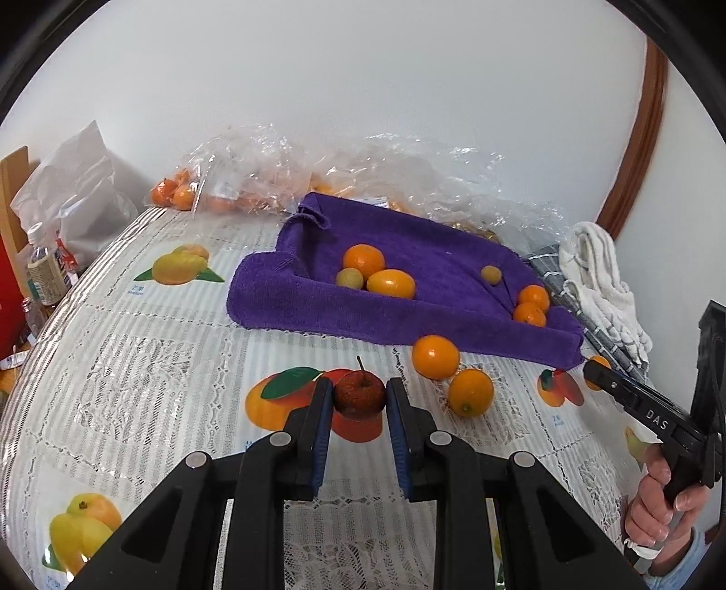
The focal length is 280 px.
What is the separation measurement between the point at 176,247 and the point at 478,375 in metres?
0.294

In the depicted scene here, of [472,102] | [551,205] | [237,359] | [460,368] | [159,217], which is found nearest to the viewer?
[237,359]

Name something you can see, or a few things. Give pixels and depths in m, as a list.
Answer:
- small dark red apple-like fruit (360, 394): 0.108 m
- towel (436, 291): 0.289 m

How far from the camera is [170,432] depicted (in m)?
0.116

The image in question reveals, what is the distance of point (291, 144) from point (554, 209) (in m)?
0.472

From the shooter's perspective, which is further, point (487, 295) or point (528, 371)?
point (487, 295)

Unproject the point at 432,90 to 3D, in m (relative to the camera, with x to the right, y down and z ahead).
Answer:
(0.119, -0.363, 0.333)

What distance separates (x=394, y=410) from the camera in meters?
0.094

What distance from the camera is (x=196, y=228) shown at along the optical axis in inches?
10.56

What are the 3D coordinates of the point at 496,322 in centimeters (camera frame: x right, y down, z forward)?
(11.8, 0.6, 21.9)

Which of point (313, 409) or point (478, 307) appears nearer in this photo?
point (313, 409)

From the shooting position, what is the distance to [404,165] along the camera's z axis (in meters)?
0.392

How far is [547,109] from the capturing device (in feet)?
1.108

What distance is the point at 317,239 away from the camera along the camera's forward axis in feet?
0.979

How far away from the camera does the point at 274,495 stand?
0.054m

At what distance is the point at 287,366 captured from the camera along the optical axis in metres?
0.175

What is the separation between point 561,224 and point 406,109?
1.116 ft

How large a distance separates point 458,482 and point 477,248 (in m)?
0.389
